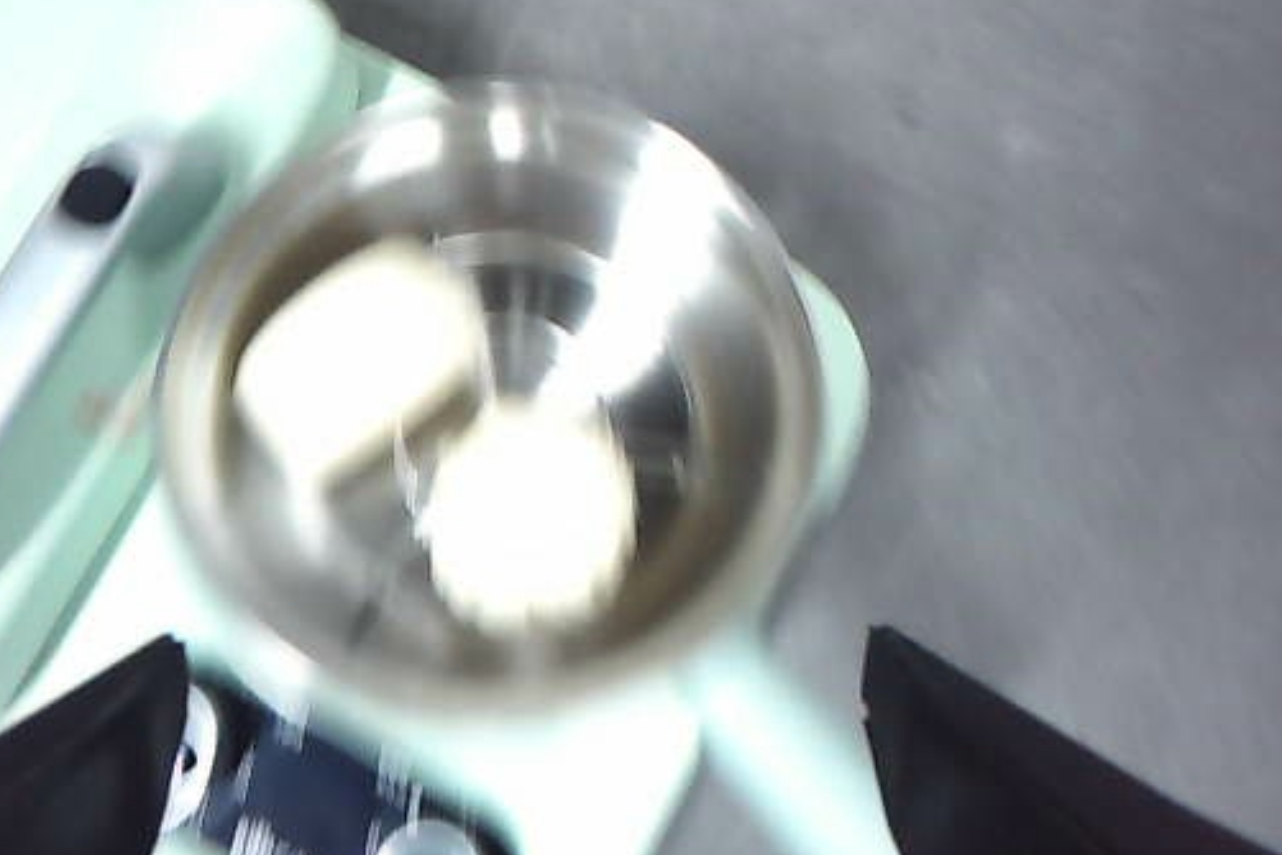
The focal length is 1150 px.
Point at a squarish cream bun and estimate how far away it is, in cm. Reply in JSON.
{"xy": [354, 359], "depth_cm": 28.0}
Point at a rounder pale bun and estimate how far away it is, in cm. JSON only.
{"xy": [528, 513], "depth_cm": 28.6}
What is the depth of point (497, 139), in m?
0.270
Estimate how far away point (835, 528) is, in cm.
39.8
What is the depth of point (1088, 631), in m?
0.391
